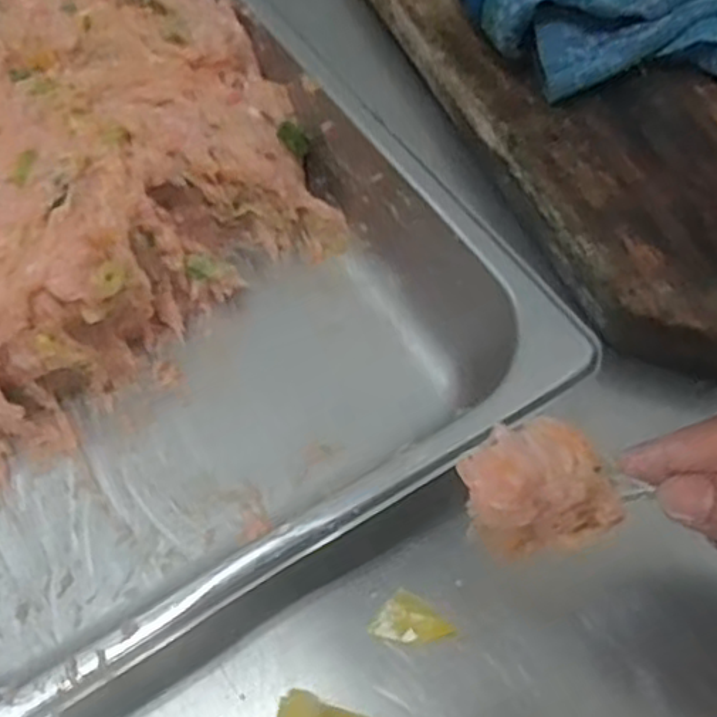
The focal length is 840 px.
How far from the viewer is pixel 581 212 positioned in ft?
1.347

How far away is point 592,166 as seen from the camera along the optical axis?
0.424 m

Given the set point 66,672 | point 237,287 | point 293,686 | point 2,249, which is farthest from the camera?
point 237,287

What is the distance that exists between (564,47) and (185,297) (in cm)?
22.1

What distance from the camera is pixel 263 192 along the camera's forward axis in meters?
0.414

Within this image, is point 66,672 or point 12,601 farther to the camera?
point 12,601

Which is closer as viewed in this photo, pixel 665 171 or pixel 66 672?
pixel 66 672

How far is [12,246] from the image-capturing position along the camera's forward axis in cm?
37.0

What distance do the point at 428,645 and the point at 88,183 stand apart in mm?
254

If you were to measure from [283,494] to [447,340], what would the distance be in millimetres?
104

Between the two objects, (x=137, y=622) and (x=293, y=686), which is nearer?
(x=137, y=622)

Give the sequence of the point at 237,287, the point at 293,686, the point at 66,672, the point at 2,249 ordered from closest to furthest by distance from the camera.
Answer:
the point at 66,672 → the point at 293,686 → the point at 2,249 → the point at 237,287

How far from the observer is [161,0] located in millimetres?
455

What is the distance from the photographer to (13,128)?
40.0 cm

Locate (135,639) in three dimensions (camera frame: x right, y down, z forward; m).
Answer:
(-0.079, 0.100, 0.281)

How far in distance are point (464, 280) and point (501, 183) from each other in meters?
0.098

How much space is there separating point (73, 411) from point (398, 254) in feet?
0.569

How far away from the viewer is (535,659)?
338 mm

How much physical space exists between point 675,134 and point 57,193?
0.974 feet

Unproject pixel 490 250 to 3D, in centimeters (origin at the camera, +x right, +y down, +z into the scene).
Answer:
(5.4, -4.3, 36.5)

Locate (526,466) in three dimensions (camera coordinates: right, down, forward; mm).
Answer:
(47, 32, 241)

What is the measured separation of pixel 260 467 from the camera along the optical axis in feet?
1.242

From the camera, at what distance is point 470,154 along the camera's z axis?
1.551ft
